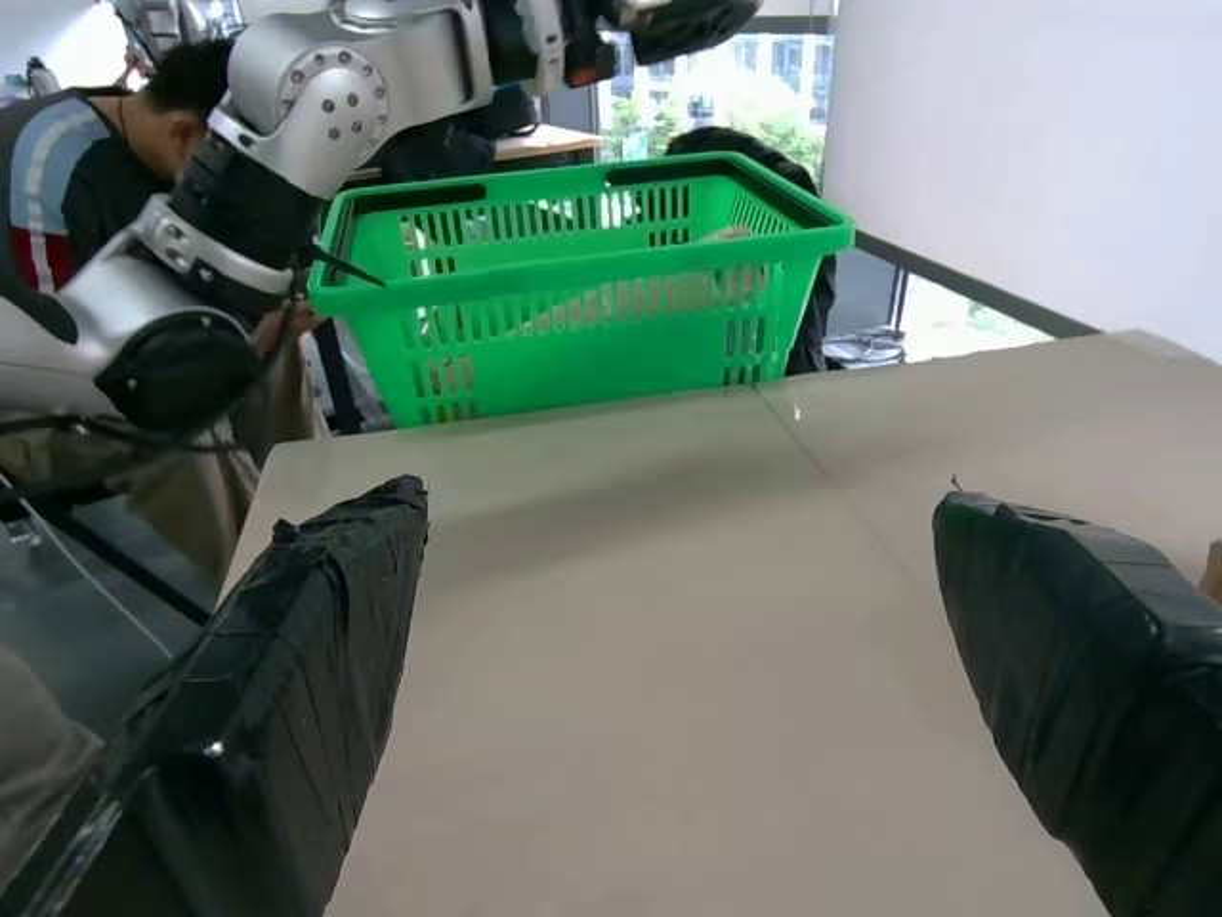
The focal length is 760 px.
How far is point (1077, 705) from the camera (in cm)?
7.0
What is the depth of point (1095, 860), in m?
0.070
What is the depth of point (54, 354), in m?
0.304
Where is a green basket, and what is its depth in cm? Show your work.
Position in the image: (554, 287)
Edges: (324, 314), (820, 261)
Size in the image = √((820 − 324)² + (314 − 261)²) = 499 px
True size ≈ 36.6 cm
Depth = focal length × true size / size in the image = 760 × 36.6 / 499 = 55.7 cm
